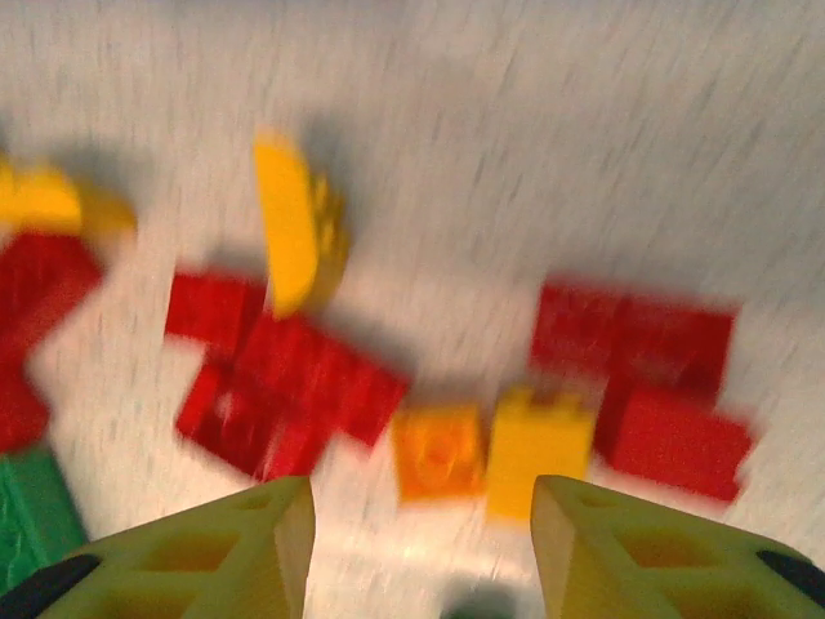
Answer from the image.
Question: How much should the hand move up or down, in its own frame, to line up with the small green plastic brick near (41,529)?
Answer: It's 0.103 metres down.

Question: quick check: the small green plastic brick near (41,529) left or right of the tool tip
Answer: Left, judging by the image.

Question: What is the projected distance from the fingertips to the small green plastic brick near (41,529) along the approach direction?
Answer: 0.080 metres along the approach axis.

